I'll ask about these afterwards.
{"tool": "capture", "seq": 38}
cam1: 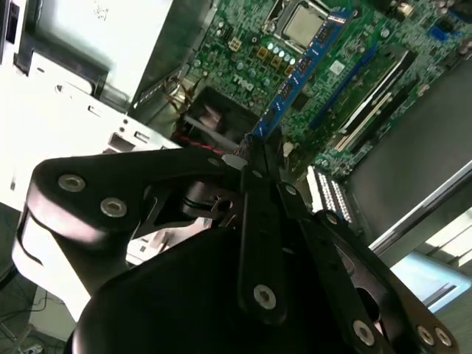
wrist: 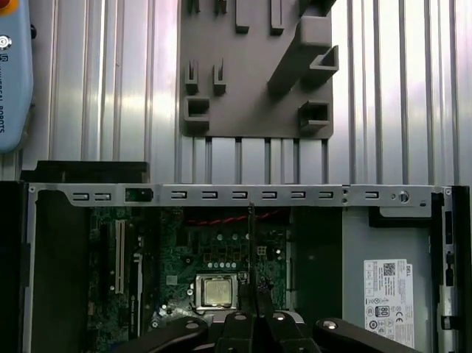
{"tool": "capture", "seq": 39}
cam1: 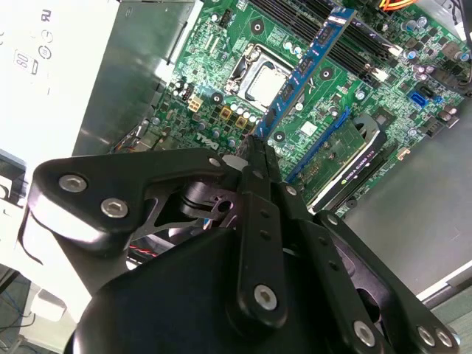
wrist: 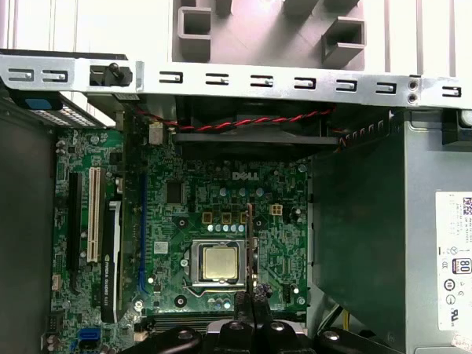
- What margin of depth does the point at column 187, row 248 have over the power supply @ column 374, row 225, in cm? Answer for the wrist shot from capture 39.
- 9.3 cm
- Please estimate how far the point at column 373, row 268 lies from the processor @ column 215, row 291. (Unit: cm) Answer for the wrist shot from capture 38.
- 19.5 cm
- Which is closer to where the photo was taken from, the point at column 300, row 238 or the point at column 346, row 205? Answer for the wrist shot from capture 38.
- the point at column 346, row 205
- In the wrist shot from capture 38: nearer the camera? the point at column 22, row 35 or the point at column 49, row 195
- the point at column 49, row 195
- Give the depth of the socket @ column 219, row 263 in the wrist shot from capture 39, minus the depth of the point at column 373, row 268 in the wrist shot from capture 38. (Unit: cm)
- 5.9 cm
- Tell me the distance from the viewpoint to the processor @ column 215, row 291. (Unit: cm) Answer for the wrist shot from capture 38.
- 36.0 cm
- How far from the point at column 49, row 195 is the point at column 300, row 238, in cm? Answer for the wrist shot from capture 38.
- 26.0 cm
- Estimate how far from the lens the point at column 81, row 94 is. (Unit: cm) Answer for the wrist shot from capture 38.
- 37.4 cm
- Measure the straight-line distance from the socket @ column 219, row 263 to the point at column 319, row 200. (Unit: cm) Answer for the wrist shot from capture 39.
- 11.4 cm
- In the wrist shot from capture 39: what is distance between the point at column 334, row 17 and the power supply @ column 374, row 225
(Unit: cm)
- 24.3 cm
